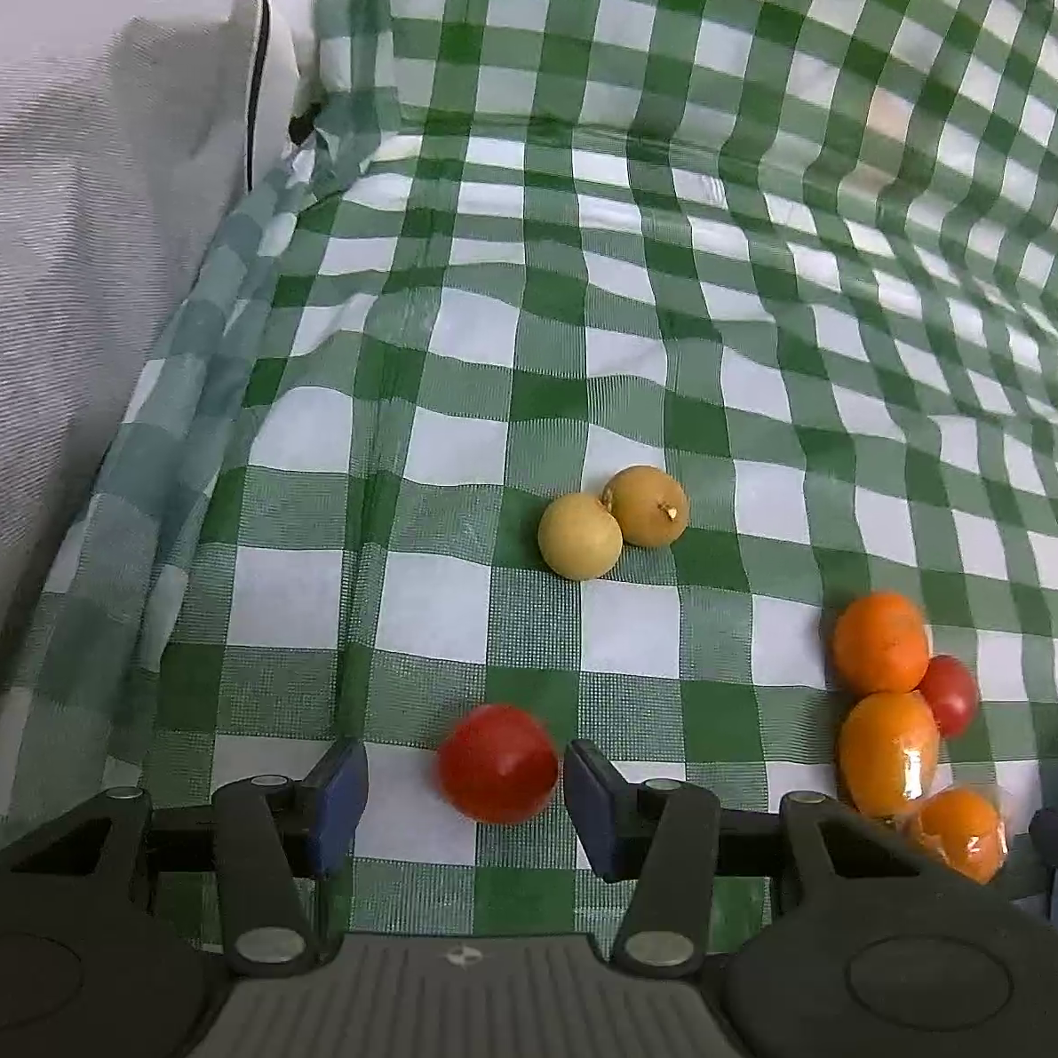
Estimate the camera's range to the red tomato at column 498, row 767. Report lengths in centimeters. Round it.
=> 16 centimeters
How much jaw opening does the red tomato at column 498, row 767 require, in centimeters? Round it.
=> 3 centimeters
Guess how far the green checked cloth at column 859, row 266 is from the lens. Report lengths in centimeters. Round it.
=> 31 centimeters
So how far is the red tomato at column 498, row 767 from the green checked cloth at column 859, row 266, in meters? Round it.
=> 0.36 meters
